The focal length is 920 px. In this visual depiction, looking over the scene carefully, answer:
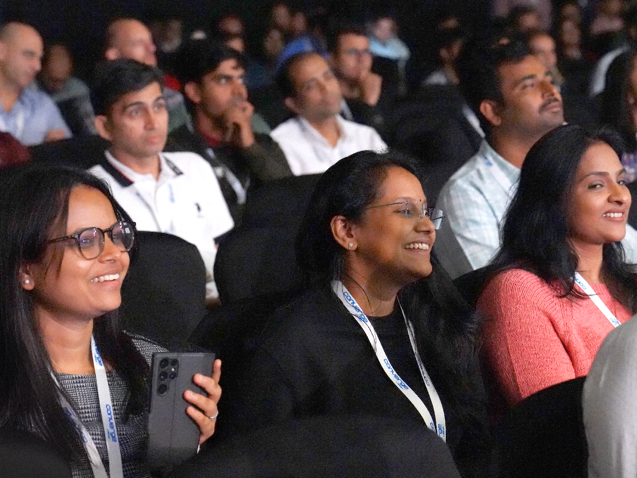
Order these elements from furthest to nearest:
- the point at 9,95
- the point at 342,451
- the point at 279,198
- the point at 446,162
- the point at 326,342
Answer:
the point at 9,95 > the point at 446,162 > the point at 279,198 > the point at 326,342 > the point at 342,451

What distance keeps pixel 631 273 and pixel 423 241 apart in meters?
0.60

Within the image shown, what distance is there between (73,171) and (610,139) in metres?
1.33

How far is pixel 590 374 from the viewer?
124cm

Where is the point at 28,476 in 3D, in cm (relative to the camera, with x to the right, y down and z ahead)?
(-35, 29, 112)

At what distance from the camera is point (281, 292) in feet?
6.98

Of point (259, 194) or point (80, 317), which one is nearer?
point (80, 317)

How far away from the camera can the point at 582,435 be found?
1.32 m

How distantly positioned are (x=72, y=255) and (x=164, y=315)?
59 cm

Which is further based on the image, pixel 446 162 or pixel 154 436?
pixel 446 162

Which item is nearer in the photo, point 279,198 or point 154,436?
point 154,436

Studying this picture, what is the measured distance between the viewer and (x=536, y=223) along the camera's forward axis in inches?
86.1

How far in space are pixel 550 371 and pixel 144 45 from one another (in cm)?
339

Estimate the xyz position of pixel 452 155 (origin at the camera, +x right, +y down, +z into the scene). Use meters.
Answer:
(0.62, -0.39, 4.23)

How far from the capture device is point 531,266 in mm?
2150

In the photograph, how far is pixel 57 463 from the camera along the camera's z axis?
1.13 metres

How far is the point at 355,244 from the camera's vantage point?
2102 millimetres

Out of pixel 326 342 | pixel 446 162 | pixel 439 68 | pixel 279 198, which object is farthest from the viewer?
pixel 439 68

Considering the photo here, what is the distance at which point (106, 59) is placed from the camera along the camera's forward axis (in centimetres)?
456

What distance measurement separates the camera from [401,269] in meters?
2.05

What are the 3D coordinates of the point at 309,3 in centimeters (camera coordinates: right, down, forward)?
(-8, -221, 863)

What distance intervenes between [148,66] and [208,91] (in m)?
0.76

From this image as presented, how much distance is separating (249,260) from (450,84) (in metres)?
3.94
